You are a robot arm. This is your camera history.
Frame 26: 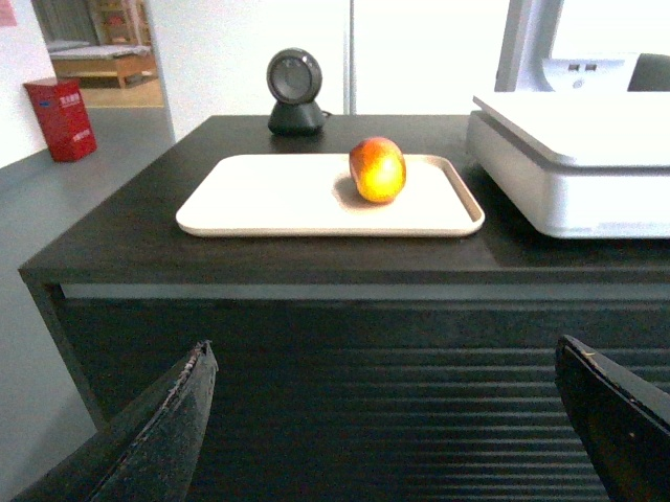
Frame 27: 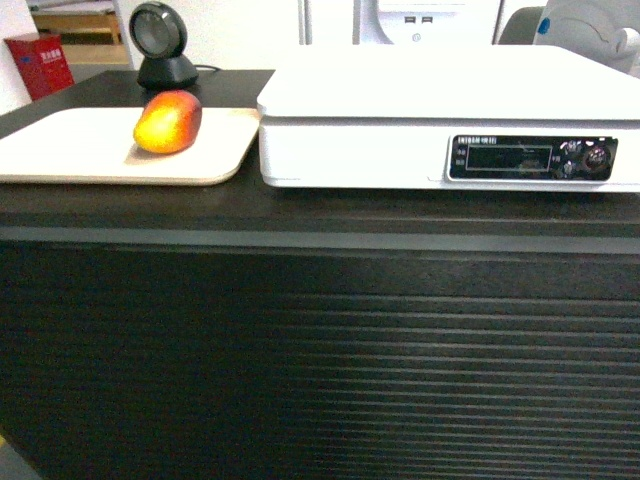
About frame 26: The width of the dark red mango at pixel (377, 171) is two inches.
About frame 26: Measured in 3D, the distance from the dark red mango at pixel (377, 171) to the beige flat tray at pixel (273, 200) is five inches.
